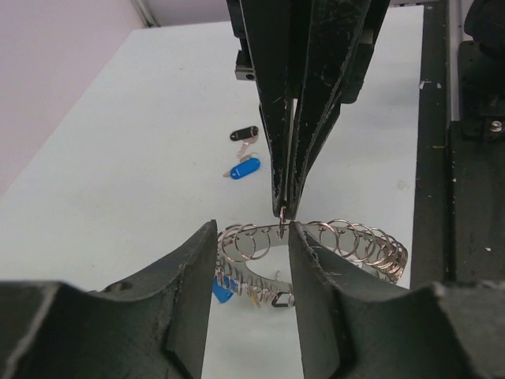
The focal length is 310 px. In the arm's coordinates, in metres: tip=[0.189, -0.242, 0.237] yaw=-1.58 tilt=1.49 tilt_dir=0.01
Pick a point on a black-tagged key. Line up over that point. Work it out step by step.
Black-tagged key: at (245, 133)
Where the gripper would land: (308, 325)
Error right in the image ≈ -0.072 m
Error up in the image ≈ 0.291 m
Image right, in the arm's axes = (cos(yaw), sin(yaw)) = (cos(-1.58), sin(-1.58)) = (-0.009, -1.000)
Image up, in the arm's axes = (-sin(yaw), cos(yaw)) = (1.000, -0.009)
Move = error right × image right + error up × image up = -0.072 × (-0.009, -1.000) + 0.291 × (1.000, -0.009) = (0.292, 0.069) m
Target = tip + move = (0.189, -0.242) + (0.292, 0.069) = (0.481, -0.173) m
Length of the move = √(0.292² + 0.069²) = 0.300 m
Lined up already (within 0.02 m)? 0.300 ≥ 0.02, so no
